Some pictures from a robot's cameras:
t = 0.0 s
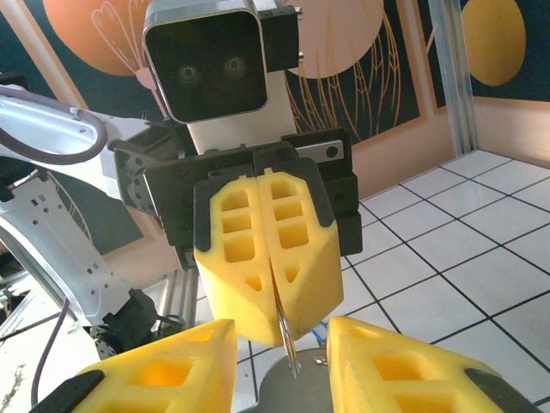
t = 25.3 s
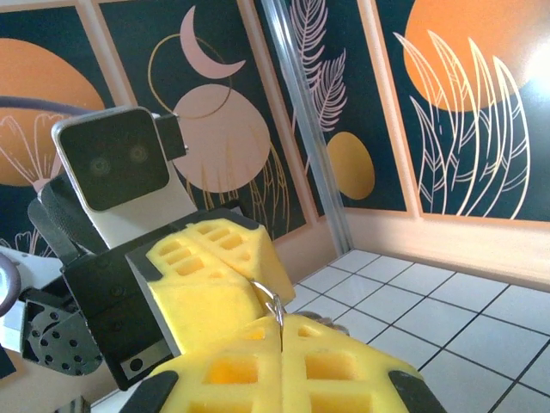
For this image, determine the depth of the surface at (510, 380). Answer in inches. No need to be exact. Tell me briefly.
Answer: Approximately 17 in.
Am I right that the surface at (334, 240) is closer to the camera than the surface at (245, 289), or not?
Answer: No.
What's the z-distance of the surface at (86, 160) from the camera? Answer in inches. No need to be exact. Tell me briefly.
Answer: Its depth is about 6 in.
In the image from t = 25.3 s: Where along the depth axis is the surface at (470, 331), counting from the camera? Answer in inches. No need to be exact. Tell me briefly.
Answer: It's roughly 20 in from the lens.
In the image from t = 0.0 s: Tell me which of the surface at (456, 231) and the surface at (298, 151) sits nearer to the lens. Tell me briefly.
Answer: The surface at (298, 151) is the nearer one.
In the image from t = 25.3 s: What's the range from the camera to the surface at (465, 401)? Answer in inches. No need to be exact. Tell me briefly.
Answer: 16 in, roughly.
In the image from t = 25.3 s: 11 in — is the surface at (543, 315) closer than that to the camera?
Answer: No.
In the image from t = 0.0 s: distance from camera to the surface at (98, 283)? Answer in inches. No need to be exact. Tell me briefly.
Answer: Maybe 17 in.
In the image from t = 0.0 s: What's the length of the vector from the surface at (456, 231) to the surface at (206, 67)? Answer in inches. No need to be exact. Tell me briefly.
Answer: Approximately 21 in.
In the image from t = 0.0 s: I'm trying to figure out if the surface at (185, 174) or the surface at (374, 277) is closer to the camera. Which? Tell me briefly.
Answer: The nearer one is the surface at (185, 174).
